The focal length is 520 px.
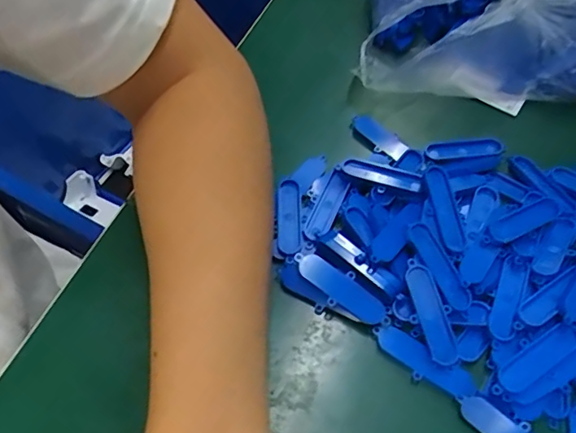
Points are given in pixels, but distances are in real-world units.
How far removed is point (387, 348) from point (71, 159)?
730 millimetres

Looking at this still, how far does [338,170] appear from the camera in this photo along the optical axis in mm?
317

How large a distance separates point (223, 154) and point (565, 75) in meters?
0.233

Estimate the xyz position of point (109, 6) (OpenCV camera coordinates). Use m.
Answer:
(-0.078, -0.092, 0.227)

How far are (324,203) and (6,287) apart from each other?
18.4cm

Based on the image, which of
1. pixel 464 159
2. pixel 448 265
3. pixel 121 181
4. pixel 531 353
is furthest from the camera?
pixel 121 181

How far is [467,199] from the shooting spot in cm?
31.5

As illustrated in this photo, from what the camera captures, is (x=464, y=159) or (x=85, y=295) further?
(x=464, y=159)

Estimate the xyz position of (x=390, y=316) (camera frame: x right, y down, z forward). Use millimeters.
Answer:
(54, 53, 275)

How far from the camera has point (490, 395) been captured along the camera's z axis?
24.8cm

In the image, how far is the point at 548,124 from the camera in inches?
14.76

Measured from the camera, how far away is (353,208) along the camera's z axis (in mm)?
302

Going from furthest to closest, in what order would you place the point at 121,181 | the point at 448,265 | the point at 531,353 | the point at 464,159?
the point at 121,181 → the point at 464,159 → the point at 448,265 → the point at 531,353

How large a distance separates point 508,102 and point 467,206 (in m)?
0.096

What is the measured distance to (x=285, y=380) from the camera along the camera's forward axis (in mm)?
267

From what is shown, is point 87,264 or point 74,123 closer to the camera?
point 87,264

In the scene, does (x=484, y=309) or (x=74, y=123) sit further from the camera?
(x=74, y=123)

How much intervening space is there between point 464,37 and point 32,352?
1.035ft

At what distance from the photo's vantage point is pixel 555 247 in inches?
11.46

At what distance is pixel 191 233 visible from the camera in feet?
0.872

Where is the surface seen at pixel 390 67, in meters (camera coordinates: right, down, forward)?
(0.073, -0.105, 0.368)

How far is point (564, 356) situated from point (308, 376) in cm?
12.6

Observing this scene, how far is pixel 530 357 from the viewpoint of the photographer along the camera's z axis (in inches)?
9.93
